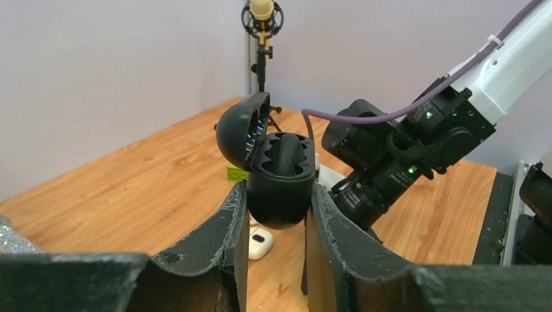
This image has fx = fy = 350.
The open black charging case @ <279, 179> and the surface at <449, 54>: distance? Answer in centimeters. 75.8 cm
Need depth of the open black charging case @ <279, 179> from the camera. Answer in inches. 4.5 in
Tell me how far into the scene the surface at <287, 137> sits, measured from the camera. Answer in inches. 5.0 in
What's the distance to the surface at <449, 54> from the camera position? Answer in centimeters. 73.6 cm
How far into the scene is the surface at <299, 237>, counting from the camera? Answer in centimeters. 55.0 cm
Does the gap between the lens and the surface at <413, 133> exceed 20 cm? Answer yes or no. Yes
